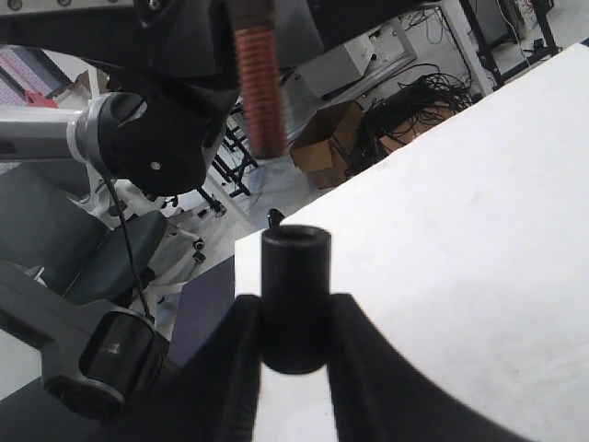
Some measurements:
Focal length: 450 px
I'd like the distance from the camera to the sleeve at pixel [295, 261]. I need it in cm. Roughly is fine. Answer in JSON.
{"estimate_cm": 10}

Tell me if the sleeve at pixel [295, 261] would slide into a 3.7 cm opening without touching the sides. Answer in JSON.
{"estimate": true}

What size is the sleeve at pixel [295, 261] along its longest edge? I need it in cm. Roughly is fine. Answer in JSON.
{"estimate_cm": 4}

